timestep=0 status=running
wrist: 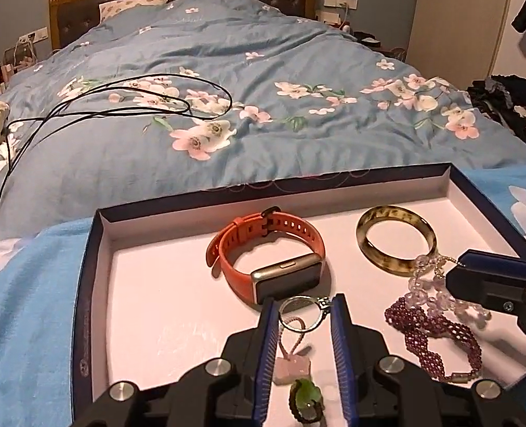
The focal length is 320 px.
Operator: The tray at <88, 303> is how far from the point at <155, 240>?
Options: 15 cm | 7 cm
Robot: 7 cm
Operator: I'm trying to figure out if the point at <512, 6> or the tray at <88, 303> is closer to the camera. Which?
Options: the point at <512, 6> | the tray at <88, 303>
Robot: the tray at <88, 303>
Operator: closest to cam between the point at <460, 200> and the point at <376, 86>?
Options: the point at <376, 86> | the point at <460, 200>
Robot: the point at <460, 200>
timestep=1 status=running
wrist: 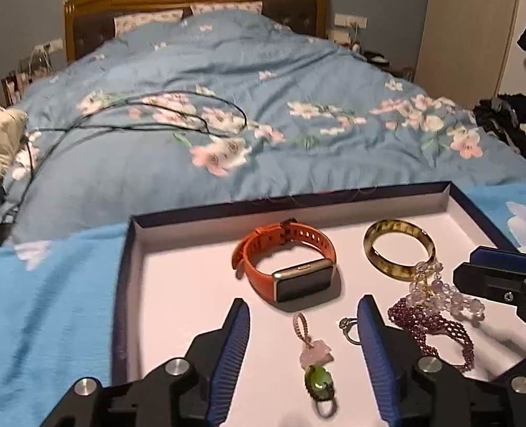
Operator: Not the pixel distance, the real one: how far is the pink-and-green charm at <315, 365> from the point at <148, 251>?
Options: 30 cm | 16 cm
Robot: 16 cm
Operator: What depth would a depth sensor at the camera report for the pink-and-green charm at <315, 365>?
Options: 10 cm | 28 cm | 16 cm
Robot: 16 cm
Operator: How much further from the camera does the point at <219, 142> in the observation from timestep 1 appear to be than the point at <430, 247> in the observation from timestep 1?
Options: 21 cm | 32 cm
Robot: 32 cm
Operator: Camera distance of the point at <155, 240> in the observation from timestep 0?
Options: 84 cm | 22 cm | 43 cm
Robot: 22 cm
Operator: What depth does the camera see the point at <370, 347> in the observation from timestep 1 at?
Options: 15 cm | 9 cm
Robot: 9 cm
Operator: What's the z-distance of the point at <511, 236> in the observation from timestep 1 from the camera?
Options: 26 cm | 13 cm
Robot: 26 cm
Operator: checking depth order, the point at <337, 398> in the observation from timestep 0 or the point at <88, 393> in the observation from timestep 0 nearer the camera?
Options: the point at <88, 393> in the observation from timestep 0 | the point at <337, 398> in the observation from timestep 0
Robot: the point at <88, 393> in the observation from timestep 0
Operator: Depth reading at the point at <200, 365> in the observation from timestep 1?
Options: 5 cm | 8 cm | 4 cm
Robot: 8 cm
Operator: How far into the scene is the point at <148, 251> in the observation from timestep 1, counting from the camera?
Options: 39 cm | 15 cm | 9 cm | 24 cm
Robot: 24 cm
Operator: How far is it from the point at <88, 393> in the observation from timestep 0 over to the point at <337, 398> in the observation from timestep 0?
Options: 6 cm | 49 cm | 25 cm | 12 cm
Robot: 12 cm
